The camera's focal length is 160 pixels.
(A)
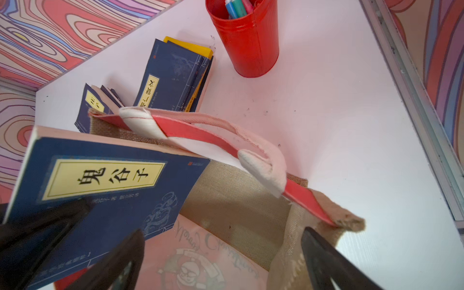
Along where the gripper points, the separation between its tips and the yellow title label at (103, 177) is 5.0 cm.
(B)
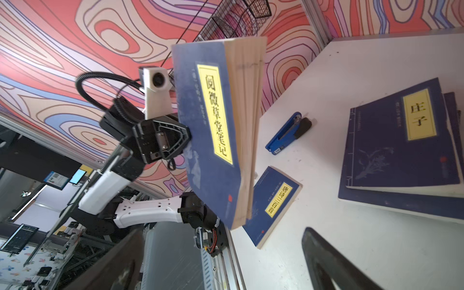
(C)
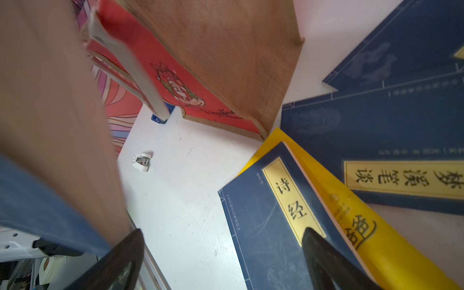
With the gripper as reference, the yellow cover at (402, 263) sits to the right.
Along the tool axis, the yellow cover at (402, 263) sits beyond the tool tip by 1.9 cm.
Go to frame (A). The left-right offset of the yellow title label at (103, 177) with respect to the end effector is 10.5 cm to the left.
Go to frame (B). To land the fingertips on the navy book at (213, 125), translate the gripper 1.3 cm to the left, 2.7 cm up and 10.3 cm forward.
